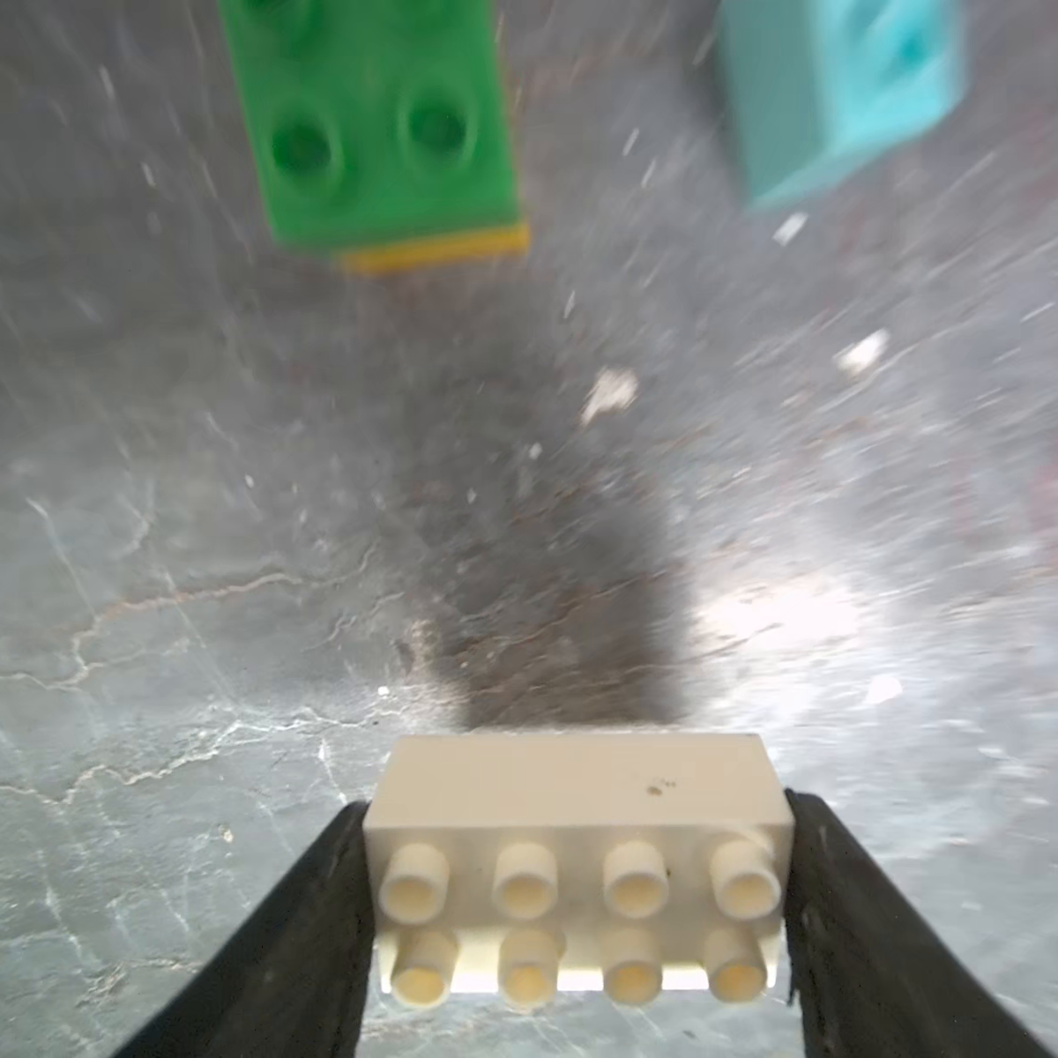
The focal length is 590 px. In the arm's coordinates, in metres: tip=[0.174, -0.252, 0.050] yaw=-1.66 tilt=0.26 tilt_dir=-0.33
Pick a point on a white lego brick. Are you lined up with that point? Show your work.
White lego brick: at (576, 798)
Going straight down, the gripper lands at: (582, 841)
Error right in the image ≈ -0.001 m
Error up in the image ≈ 0.012 m
Image right, in the arm's axes = (cos(yaw), sin(yaw)) = (cos(-1.66), sin(-1.66)) = (-0.089, -0.996)
Image up, in the arm's axes = (-sin(yaw), cos(yaw)) = (0.996, -0.089)
Move = error right × image right + error up × image up = -0.001 × (-0.089, -0.996) + 0.012 × (0.996, -0.089) = (0.012, 0.000) m
New position = tip + move = (0.174, -0.252) + (0.012, 0.000) = (0.186, -0.252) m
Distance to move = √(0.012² + 0.000²) = 0.012 m
Lined up (within 0.02 m)? 0.012 < 0.02, so yes
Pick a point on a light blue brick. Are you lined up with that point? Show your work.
Light blue brick: at (838, 93)
Going straight down, the gripper lands at: (582, 841)
Error right in the image ≈ 0.032 m
Error up in the image ≈ 0.101 m
Image right, in the arm's axes = (cos(yaw), sin(yaw)) = (cos(-1.66), sin(-1.66)) = (-0.089, -0.996)
Image up, in the arm's axes = (-sin(yaw), cos(yaw)) = (0.996, -0.089)
Move = error right × image right + error up × image up = 0.032 × (-0.089, -0.996) + 0.101 × (0.996, -0.089) = (0.098, -0.041) m
New position = tip + move = (0.174, -0.252) + (0.098, -0.041) = (0.272, -0.293) m
Distance to move = √(0.098² + (-0.041)²) = 0.106 m
Lined up (within 0.02 m)? 0.106 ≥ 0.02, so no
